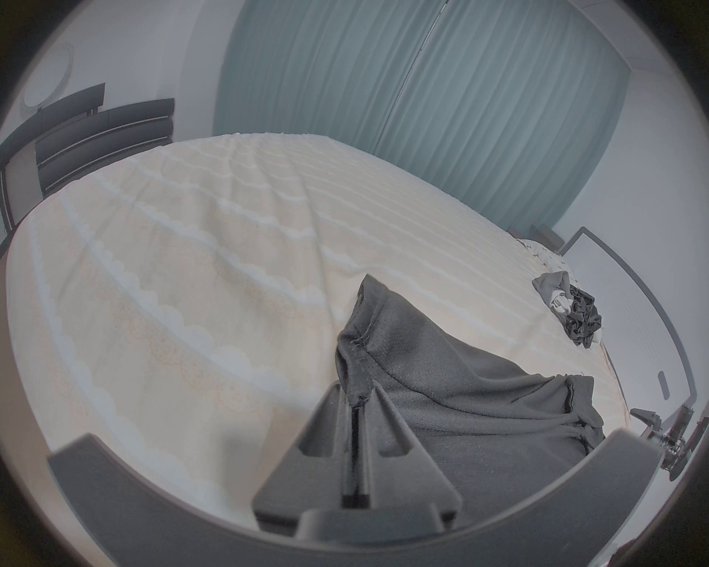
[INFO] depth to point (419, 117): 109 cm
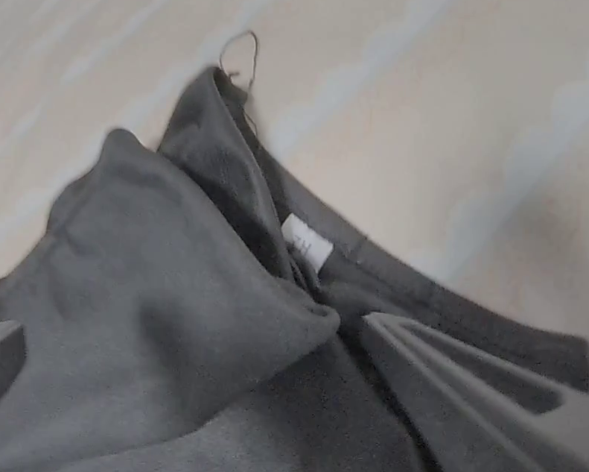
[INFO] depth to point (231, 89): 17 cm
